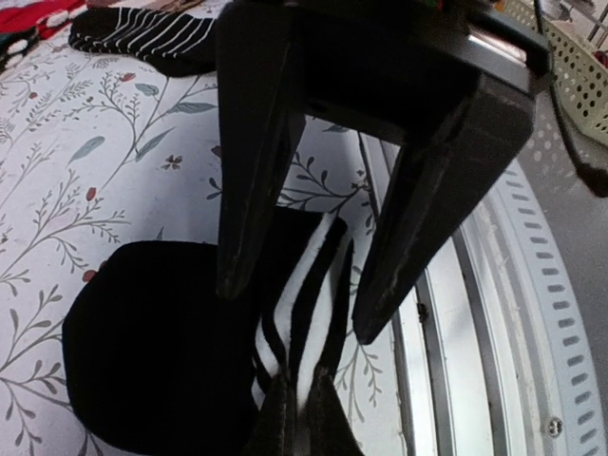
lens-to-spot at pixel (x=79, y=281) distance	11.2 cm
depth at the spot at pixel (x=296, y=408)	7.9 cm
the spot at pixel (x=503, y=289) compared to the spot at pixel (x=52, y=370), nearer	the spot at pixel (x=52, y=370)
